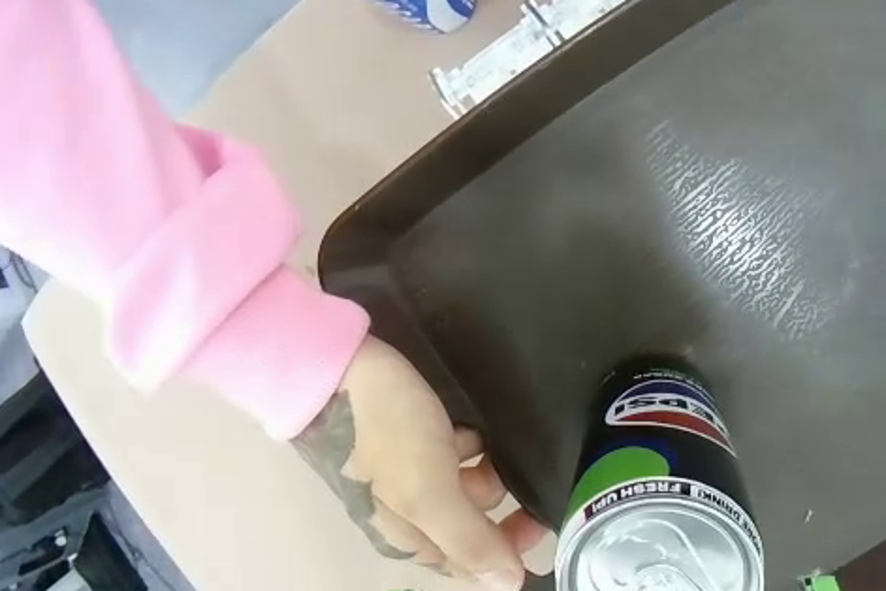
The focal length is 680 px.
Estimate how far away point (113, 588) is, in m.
1.798
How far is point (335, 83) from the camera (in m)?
0.447
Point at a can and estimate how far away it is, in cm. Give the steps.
Pixel: (659, 546)
Edges: (567, 515), (751, 515)
Apparent span = 751 - 567 = 184 px
True span ≈ 5.1 cm
Depth = focal length × true span / apparent span = 680 × 5.1 / 184 = 18.8 cm
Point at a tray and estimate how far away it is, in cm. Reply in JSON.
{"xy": [813, 174], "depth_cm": 25.6}
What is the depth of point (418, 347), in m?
0.310
